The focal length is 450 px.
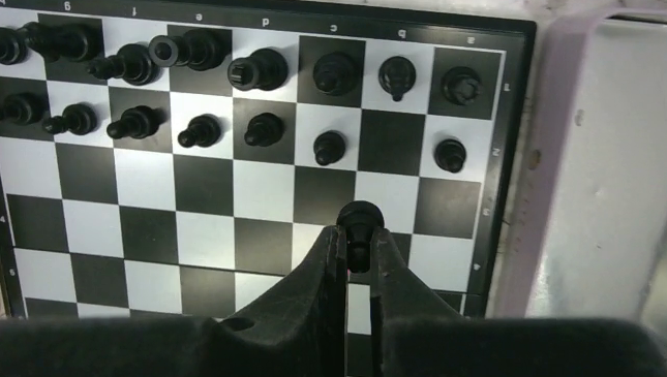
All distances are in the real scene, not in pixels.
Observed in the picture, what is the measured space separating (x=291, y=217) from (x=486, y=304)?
0.12 m

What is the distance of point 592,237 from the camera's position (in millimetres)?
235

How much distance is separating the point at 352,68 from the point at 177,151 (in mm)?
100

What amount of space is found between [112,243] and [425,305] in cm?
22.6

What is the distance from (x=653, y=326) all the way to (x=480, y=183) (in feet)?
0.47

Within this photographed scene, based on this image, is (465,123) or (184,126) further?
(184,126)

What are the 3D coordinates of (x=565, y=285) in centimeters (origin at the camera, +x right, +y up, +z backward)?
(13.3, -5.6, -24.6)

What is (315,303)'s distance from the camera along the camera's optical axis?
0.09 metres

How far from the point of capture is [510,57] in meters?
0.20

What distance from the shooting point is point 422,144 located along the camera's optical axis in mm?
218

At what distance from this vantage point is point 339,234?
0.14m

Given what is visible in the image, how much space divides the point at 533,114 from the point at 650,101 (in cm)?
6.2

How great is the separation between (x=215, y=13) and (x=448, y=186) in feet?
0.45

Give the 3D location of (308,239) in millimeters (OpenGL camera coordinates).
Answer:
(-13, -27, -243)

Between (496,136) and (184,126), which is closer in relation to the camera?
(496,136)

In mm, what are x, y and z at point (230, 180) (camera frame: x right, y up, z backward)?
(-53, 4, -238)

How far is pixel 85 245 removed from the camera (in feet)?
0.86

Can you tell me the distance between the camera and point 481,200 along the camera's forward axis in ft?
0.73

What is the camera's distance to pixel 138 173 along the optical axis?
9.61 inches

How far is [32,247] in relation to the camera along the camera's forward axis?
26.8cm

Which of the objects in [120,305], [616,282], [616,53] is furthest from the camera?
[120,305]

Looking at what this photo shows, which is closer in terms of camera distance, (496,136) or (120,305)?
(496,136)

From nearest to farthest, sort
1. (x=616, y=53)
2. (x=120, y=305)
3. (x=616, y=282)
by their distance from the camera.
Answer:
(x=616, y=53) → (x=616, y=282) → (x=120, y=305)
